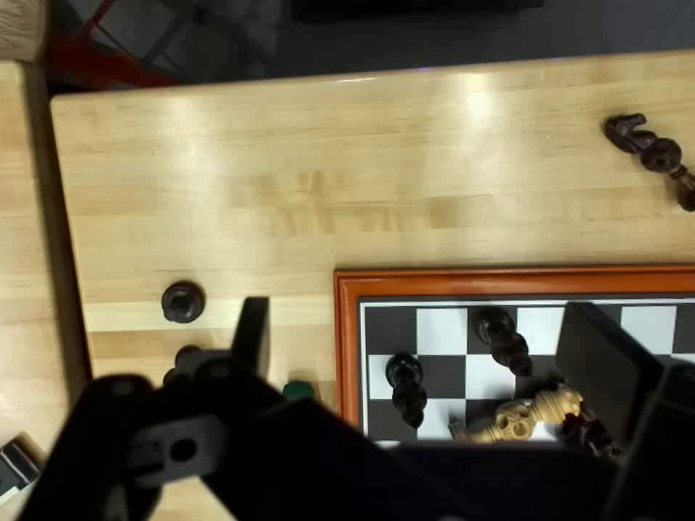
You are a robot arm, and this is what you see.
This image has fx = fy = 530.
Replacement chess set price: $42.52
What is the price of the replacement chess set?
The replacement chess set costs $42.52.
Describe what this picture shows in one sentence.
A view from above shows black gripper fingers over a light wooden table, with a chessboard in a reddish-brown frame and carved chess pieces on and around it.
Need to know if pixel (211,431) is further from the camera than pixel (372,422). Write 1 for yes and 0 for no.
0
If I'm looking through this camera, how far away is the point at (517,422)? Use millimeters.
approximately 421 mm
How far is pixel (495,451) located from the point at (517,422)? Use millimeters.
approximately 355 mm
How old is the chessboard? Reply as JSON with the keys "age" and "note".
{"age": null, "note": "The photo doesn't show how old the chessboard is."}
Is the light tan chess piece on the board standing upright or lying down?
Lying down
